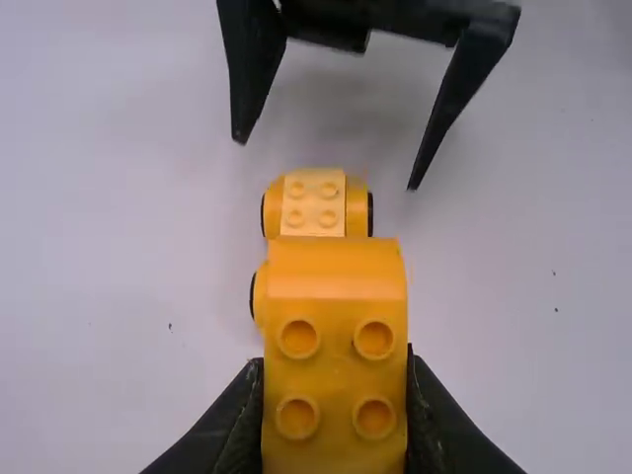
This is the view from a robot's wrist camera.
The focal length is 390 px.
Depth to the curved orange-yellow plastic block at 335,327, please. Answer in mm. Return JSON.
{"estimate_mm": 84}
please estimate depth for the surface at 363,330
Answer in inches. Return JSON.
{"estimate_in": 3.3}
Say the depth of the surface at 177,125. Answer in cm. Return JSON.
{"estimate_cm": 27.3}
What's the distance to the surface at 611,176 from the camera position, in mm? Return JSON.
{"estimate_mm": 235}
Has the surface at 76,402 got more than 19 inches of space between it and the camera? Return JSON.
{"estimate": false}
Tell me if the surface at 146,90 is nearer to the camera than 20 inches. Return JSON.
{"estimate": true}
